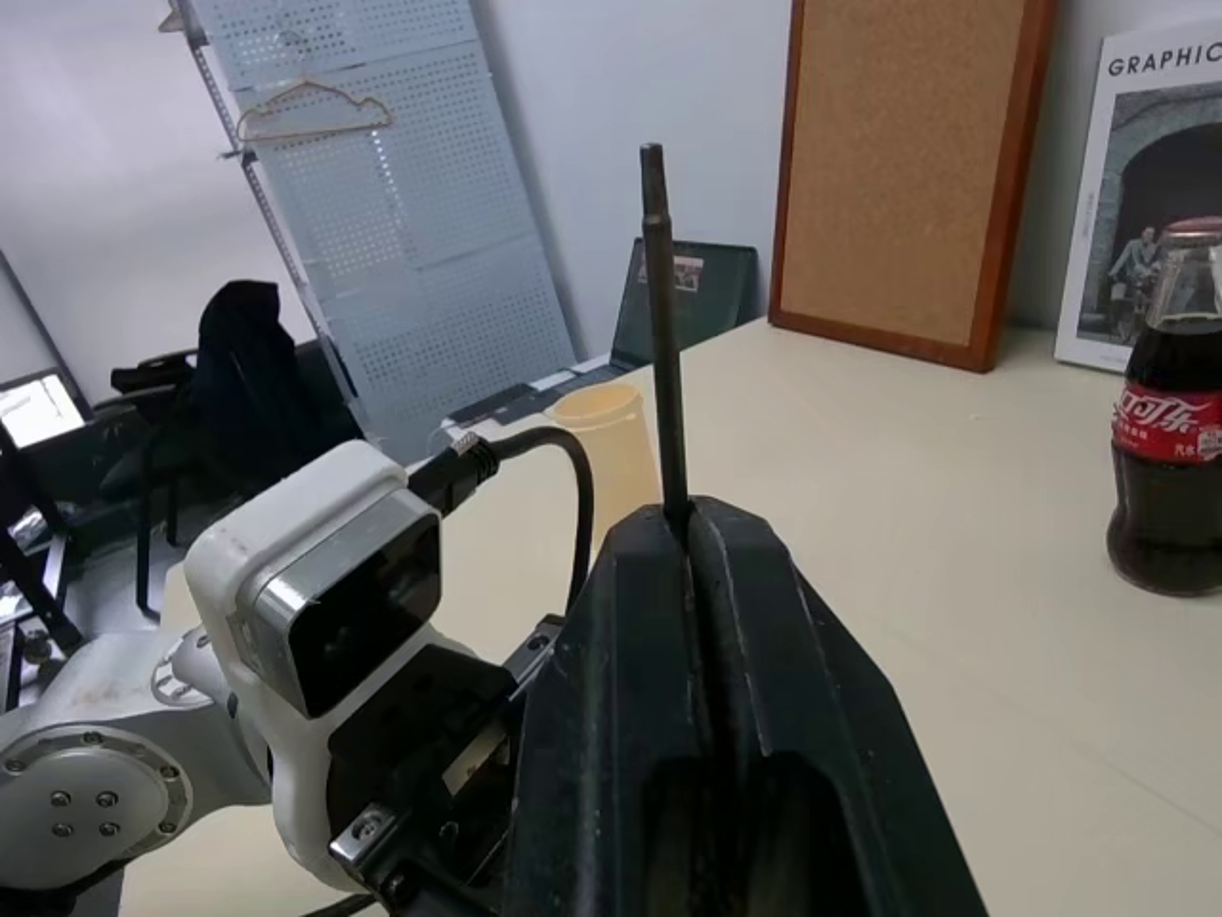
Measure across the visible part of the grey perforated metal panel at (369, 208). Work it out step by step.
Actual span ~ 44.4 cm
Opposite edges: (285, 234), (515, 164)
Span in pixels = sqrt((515 - 285)**2 + (234 - 164)**2) = 240 px
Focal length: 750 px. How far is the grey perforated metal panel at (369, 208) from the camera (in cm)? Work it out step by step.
Distance from the camera = focal length * actual span / span in pixels = 750 * 44.4 / 240 = 138.8 cm
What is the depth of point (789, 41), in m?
0.727
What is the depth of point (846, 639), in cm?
6.9
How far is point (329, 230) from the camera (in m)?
1.365
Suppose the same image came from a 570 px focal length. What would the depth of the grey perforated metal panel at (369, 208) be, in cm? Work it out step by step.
Distance from the camera = focal length * actual span / span in pixels = 570 * 44.4 / 240 = 105.5 cm
